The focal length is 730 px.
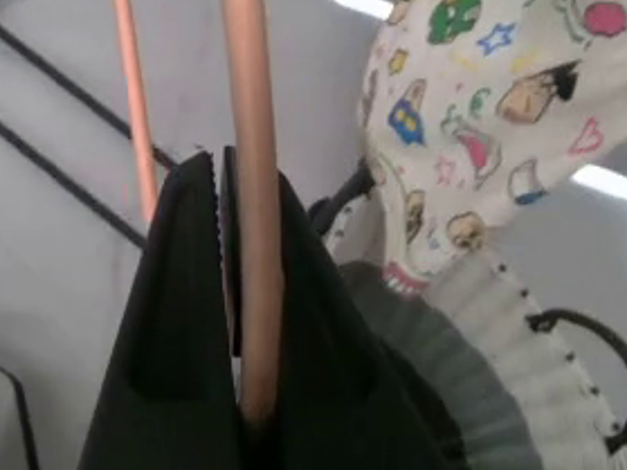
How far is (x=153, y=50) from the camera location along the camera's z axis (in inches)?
50.87

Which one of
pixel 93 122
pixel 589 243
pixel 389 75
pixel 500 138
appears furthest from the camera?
pixel 589 243

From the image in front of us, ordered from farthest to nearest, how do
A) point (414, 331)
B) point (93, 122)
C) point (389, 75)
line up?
point (93, 122), point (414, 331), point (389, 75)

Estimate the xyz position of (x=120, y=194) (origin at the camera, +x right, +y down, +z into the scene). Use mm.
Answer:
(-322, -67, 1185)

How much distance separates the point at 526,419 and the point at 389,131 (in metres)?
0.462

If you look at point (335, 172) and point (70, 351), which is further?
point (335, 172)

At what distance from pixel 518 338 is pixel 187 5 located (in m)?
0.860

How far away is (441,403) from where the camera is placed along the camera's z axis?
1.038 metres

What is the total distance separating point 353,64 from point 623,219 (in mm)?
573

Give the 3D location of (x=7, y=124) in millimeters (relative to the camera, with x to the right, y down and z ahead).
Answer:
(-513, -186, 1153)

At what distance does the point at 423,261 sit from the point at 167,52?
876mm

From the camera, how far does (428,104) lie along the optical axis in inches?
21.74

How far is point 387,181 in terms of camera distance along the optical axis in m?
0.658

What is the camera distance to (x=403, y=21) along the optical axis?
61.9cm

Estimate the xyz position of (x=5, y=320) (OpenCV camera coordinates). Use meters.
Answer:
(-0.469, 0.133, 1.058)

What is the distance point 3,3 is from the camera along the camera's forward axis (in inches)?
48.14

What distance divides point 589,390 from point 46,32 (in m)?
1.002

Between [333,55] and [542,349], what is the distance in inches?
29.90

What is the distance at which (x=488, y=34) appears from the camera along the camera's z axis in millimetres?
531

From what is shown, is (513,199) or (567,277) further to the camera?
(567,277)

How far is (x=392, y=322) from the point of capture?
3.333 ft

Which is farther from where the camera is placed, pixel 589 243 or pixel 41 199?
pixel 589 243

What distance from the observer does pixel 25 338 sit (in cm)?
106.0
